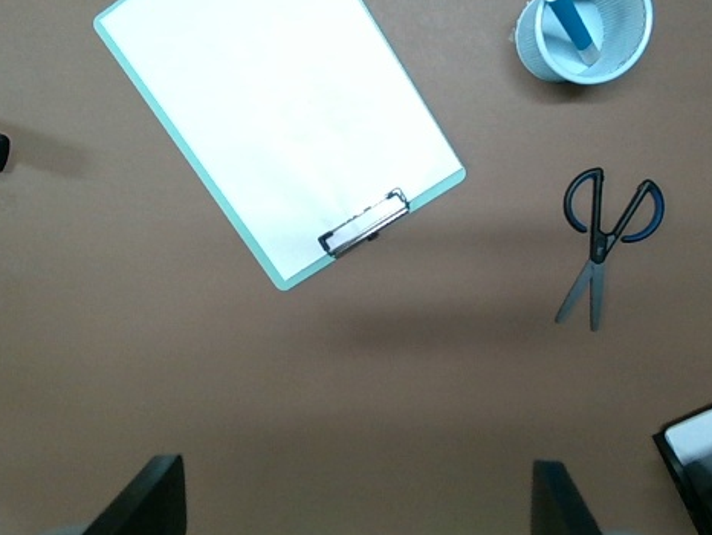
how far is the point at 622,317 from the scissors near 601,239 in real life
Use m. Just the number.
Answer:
0.087
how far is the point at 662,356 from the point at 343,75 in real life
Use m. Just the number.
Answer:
0.429
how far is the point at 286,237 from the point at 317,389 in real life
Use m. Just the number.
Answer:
0.166
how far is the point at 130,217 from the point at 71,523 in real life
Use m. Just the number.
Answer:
0.370
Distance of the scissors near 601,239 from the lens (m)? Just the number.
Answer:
0.563
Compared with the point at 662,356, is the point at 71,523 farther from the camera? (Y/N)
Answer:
Y
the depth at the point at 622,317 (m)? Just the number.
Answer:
0.584
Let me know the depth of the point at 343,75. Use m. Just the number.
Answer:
0.552
